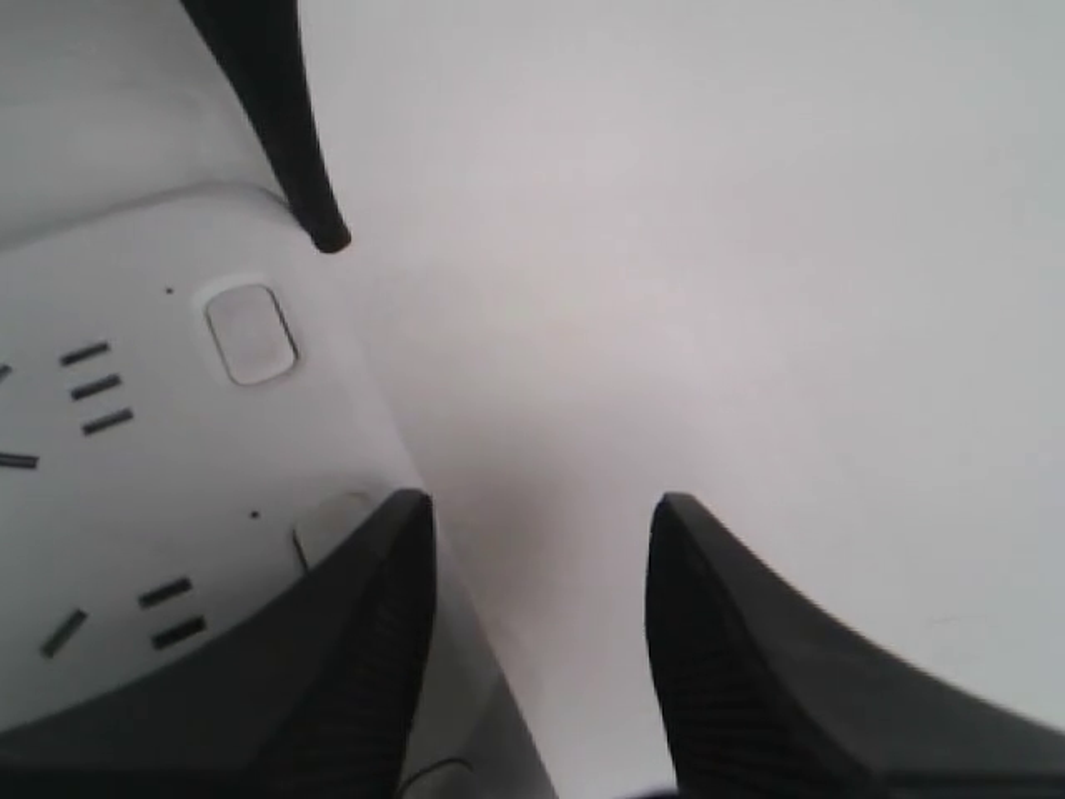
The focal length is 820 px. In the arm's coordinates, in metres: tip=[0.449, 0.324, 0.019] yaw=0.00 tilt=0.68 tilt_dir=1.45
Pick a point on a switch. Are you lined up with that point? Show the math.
Switch: pixel (330, 526)
Going straight down, the gripper lands at: (514, 603)
Error right in the picture ≈ -0.032 m
Error up in the picture ≈ 0.010 m
Picture right, in the arm's axes = (cos(yaw), sin(yaw)) = (cos(0.00), sin(0.00)) = (1.000, 0.000)
Picture up, in the arm's axes = (-sin(yaw), cos(yaw)) = (0.000, 1.000)
Move = error right · picture right + error up · picture up = -0.032 · (1.000, 0.000) + 0.010 · (0.000, 1.000) = (-0.032, 0.010) m
Target = tip + move = (0.449, 0.324) + (-0.032, 0.010) = (0.417, 0.334) m
Length of the move = √((-0.032)² + 0.010²) = 0.034 m
Lined up (within 0.02 m)? 0.034 ≥ 0.02, so no
